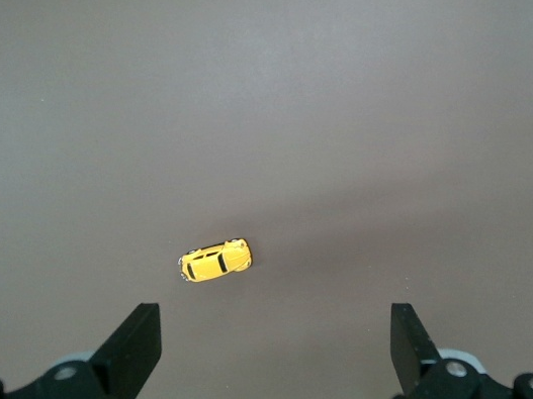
What's the real length of the car, longest dimension? No need to be exact.
4 inches
What's the car's width? No need to be exact.
2 inches
